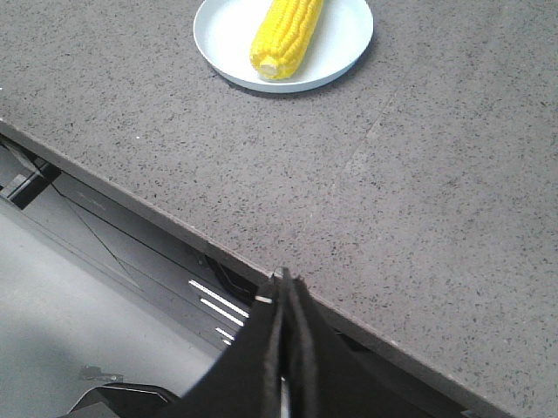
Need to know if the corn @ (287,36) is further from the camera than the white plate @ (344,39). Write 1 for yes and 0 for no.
0

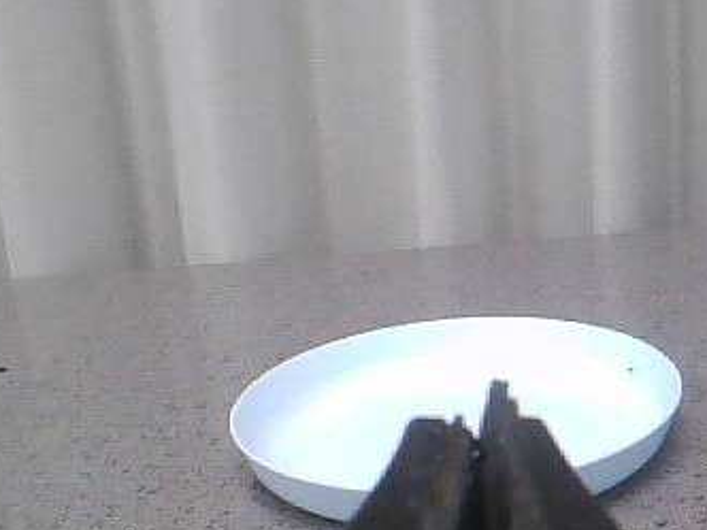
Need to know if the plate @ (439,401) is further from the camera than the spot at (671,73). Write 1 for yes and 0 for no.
0

